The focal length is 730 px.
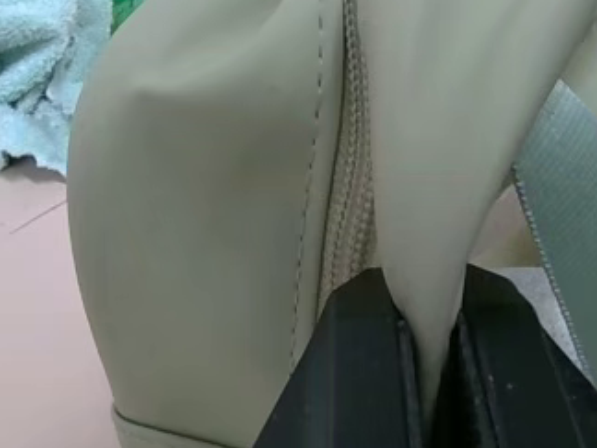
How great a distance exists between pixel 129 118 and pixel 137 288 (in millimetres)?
29

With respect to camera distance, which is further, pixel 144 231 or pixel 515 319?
pixel 144 231

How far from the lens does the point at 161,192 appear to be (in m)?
0.112

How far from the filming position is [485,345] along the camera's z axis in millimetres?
70

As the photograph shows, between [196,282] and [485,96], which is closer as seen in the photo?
[485,96]

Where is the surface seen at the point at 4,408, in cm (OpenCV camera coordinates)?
(-9.8, 6.2, 24.7)

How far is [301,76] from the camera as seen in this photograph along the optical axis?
0.096 meters

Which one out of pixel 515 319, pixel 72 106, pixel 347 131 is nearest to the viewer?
pixel 515 319

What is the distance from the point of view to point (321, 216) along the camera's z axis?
102 millimetres

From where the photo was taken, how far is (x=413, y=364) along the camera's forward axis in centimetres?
7.0

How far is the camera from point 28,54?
402 millimetres

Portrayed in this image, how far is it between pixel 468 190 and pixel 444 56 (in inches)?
0.71

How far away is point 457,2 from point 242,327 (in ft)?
0.193

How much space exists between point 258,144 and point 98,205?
3.1cm

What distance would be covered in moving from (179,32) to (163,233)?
0.100ft

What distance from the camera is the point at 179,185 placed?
0.360ft

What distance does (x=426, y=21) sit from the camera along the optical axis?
90 millimetres

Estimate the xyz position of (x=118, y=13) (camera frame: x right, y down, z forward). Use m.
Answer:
(-0.114, -0.134, 0.477)

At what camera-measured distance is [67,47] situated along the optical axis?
414 mm

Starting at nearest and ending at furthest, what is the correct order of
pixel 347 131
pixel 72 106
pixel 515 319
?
pixel 515 319 < pixel 347 131 < pixel 72 106

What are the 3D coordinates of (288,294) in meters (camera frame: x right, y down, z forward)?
(-0.001, 0.011, 0.111)

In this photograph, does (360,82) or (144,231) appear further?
(144,231)

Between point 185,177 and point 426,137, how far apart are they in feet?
0.131
